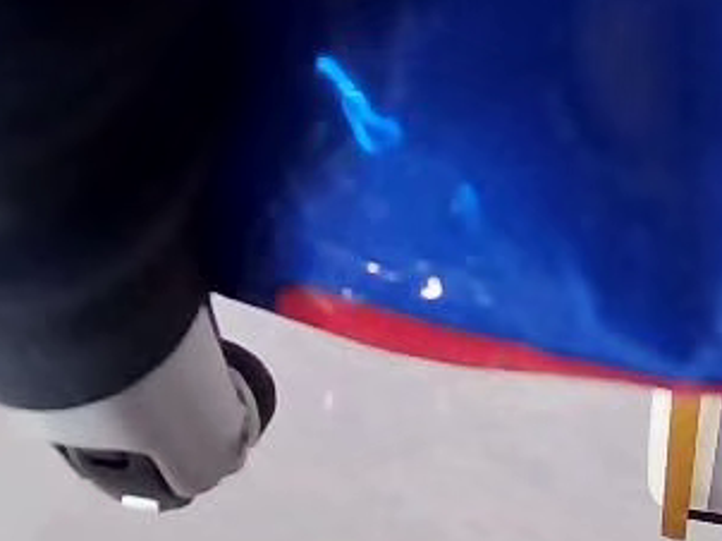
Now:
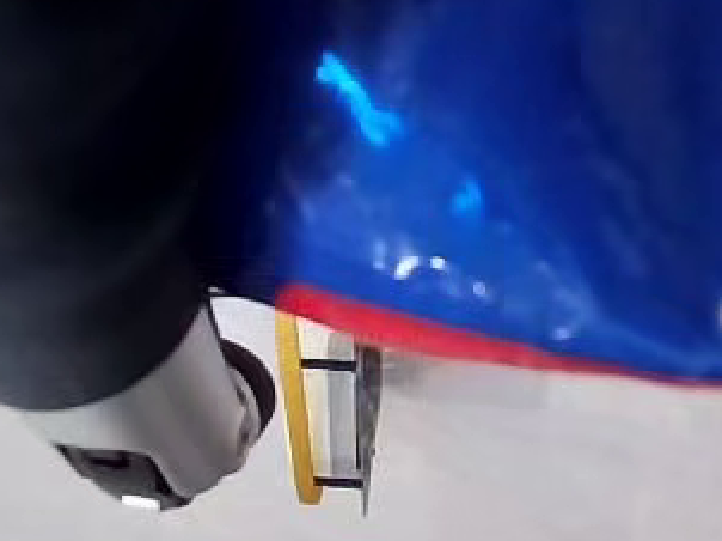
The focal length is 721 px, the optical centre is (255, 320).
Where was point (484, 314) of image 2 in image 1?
on the gripper
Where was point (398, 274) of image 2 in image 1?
moved
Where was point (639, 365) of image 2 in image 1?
on the gripper
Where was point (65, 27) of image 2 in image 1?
on the gripper
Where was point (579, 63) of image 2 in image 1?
on the gripper
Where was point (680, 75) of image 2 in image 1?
on the gripper
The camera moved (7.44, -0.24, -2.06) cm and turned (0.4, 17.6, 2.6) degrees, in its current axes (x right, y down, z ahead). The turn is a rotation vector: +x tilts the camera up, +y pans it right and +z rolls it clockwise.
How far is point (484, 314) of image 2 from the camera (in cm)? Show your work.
Match in image 1: it moves with the camera, so can't triangulate
Depth ~ 7.6 cm
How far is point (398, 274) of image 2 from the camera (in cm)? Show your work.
Match in image 1: it moved, so can't triangulate
Depth ~ 7.7 cm
